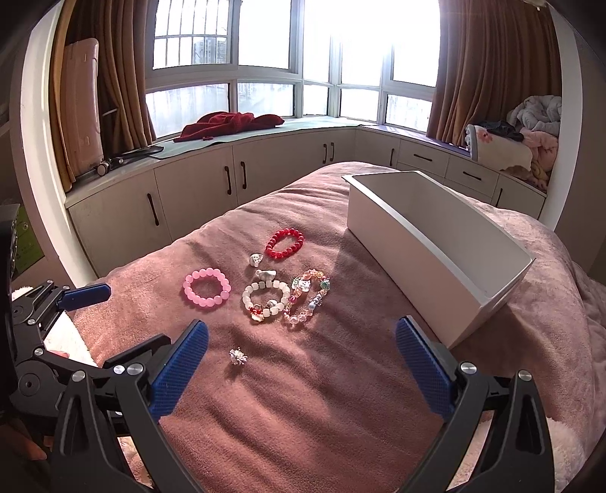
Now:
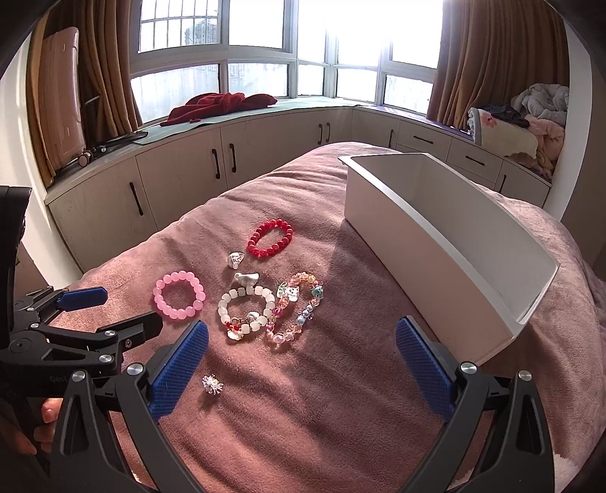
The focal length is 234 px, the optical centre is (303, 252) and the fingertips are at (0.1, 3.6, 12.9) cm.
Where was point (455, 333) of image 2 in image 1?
[439, 316]
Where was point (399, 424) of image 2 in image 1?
[395, 388]
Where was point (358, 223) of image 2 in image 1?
[358, 232]
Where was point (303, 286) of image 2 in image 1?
[313, 280]
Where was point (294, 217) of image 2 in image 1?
[304, 226]
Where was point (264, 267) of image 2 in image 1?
[280, 266]
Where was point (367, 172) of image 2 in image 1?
[367, 189]
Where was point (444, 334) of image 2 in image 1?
[432, 319]
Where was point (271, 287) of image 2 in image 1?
[287, 281]
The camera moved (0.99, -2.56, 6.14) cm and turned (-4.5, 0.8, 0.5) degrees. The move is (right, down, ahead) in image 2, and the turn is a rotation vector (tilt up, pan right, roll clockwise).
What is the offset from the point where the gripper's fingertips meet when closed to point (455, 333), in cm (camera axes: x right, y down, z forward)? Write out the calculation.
Same point in image 1: (439, 316)
Lens distortion: too large to triangulate
Depth ≈ 18.0 cm
Right of the camera ≈ 14.7 cm
Down from the camera ≈ 7.9 cm
From the fingertips = (right, down, depth) - fingertips = (14.7, 7.9, 18.0) - (0.1, 3.6, 12.9) = (14.6, 4.3, 5.1) cm
Would closing now pinch that exact spot? no
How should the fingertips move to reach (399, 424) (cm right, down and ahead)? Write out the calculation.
Same point in image 1: (395, 388)
Lens distortion: too large to triangulate
Depth ≈ 15.0 cm
Right of the camera ≈ 8.4 cm
Down from the camera ≈ 15.1 cm
From the fingertips = (right, down, depth) - fingertips = (8.4, 15.1, 15.0) - (0.1, 3.6, 12.9) = (8.3, 11.5, 2.1) cm
Would closing now pinch that exact spot? no
